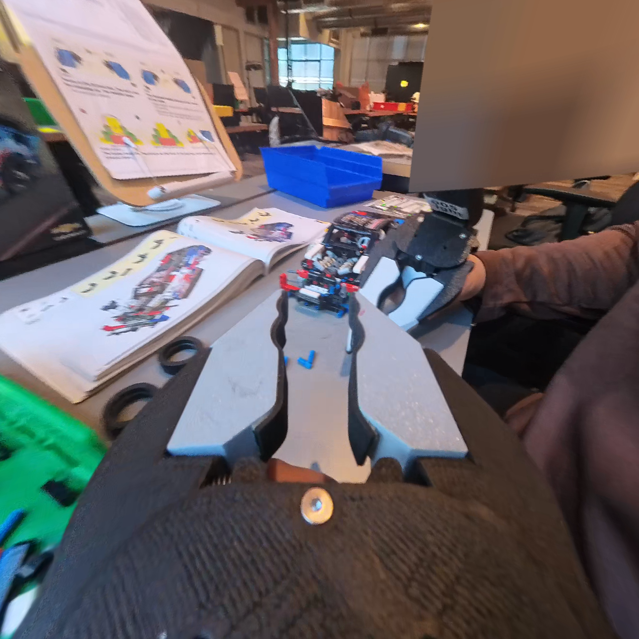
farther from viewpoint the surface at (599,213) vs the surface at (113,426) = the surface at (599,213)
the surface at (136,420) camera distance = 6.9 centimetres
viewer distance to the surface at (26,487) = 17.8 centimetres
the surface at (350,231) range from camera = 39.6 centimetres
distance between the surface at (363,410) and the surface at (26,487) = 24.8 centimetres
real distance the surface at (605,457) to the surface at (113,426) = 34.1 centimetres
